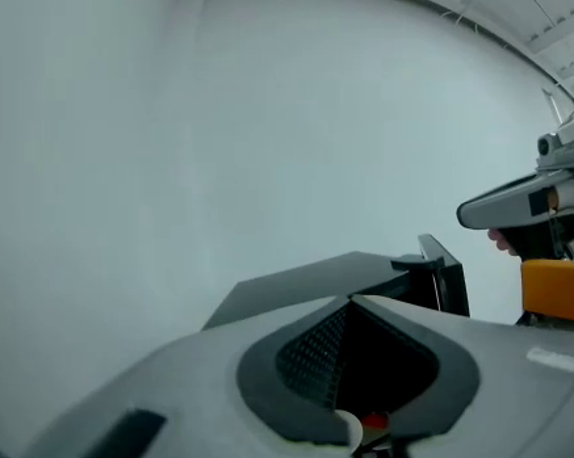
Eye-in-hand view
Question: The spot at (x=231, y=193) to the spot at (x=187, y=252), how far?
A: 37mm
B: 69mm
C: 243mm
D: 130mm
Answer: C

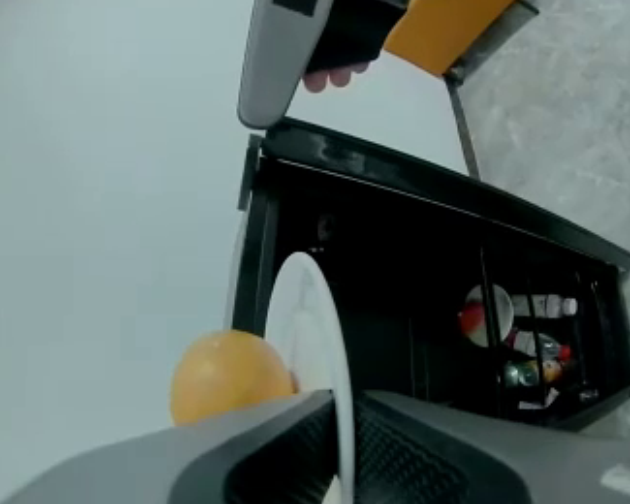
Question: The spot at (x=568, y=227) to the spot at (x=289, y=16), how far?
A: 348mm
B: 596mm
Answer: B

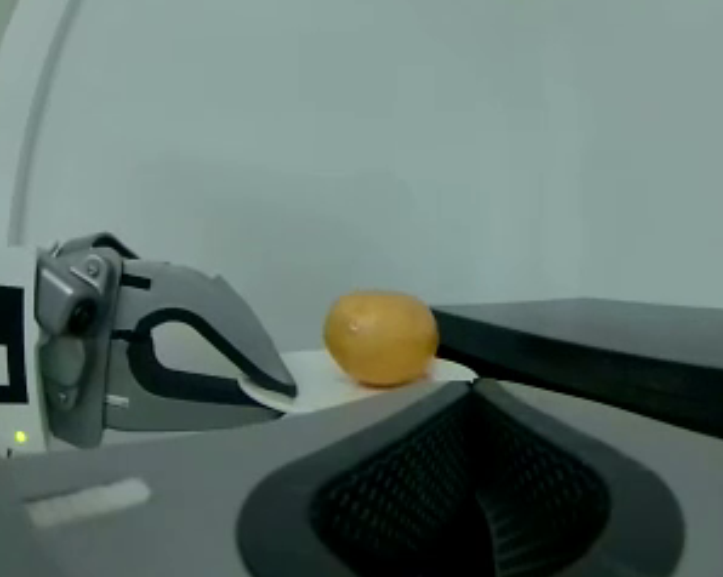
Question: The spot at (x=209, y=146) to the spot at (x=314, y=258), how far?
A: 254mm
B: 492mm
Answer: A

